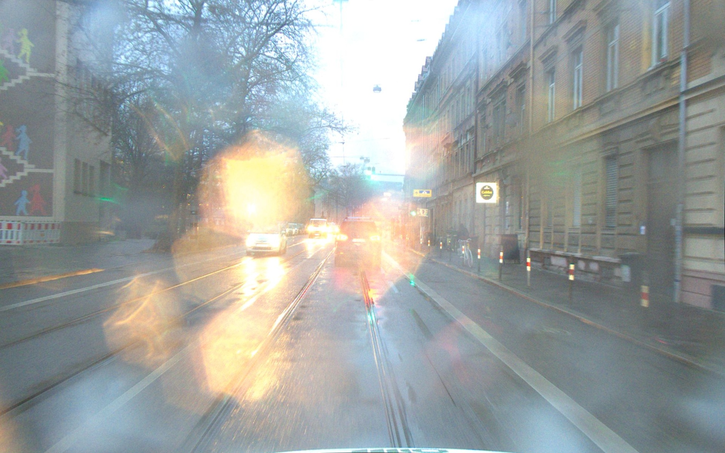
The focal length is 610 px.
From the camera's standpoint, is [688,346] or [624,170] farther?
[624,170]

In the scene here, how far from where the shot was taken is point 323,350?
296 inches

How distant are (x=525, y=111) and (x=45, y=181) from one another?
21.7 m

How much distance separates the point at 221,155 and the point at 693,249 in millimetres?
52270

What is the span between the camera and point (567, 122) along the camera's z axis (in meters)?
20.0

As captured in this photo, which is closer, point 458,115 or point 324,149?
point 458,115

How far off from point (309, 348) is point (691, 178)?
9410mm

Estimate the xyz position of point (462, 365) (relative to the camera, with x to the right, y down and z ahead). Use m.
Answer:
(1.04, 1.51, 6.76)

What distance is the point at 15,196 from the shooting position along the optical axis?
27861mm

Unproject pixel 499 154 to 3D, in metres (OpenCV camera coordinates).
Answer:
(6.38, -3.14, 29.63)

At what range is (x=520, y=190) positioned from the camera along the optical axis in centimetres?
2693

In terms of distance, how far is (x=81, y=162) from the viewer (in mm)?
31252

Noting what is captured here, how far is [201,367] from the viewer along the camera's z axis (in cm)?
646

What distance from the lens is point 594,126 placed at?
17.9 m

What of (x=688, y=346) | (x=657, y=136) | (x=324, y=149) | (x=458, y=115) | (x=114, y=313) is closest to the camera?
(x=688, y=346)

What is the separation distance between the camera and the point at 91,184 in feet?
113

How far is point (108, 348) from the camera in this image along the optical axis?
23.7ft

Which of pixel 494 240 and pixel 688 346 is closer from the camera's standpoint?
pixel 688 346

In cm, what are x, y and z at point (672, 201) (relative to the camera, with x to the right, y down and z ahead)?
(698, -48, 1401)

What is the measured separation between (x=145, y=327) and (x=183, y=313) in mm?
1245

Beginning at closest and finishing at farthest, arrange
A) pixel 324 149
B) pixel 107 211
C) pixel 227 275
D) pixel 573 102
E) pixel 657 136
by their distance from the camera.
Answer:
pixel 657 136 < pixel 227 275 < pixel 573 102 < pixel 107 211 < pixel 324 149

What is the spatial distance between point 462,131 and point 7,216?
26.1 metres

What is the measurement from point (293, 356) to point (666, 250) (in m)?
10.6
